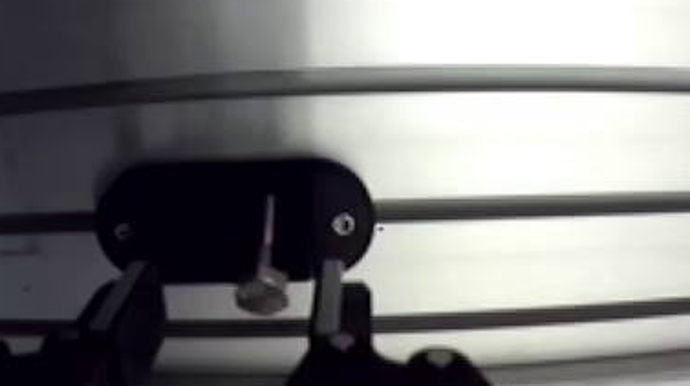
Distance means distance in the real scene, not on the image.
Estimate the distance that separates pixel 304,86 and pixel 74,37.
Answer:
Approximately 0.086 m.
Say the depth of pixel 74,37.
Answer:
Approximately 0.234 m.
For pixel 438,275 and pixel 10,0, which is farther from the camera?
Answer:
Pixel 438,275.
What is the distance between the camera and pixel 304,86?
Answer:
Approximately 0.248 m.
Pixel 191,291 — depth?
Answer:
Approximately 0.274 m.
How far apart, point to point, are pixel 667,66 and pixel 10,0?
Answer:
Approximately 0.243 m.
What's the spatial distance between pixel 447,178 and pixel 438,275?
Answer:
Approximately 0.041 m.
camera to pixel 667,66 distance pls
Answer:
Approximately 0.239 m.
